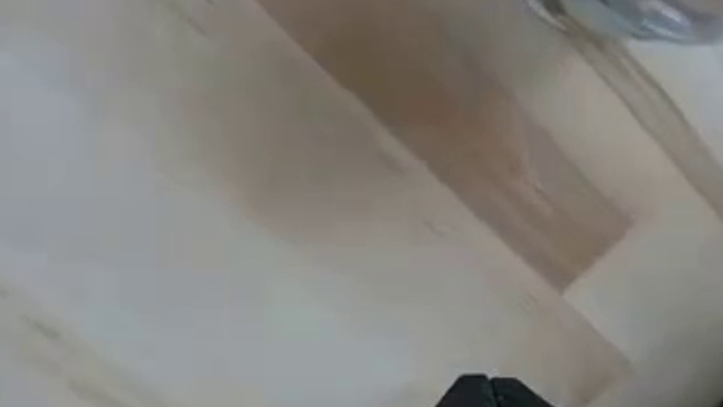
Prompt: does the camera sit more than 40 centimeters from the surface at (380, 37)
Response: No

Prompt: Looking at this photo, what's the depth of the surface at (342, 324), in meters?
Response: 0.19 meters

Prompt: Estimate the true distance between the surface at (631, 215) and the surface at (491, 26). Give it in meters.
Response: 0.06 meters

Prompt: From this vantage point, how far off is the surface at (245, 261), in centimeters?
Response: 18 centimeters

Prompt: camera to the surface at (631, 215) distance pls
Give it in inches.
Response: 7 inches

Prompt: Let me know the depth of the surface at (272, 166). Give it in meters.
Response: 0.17 meters

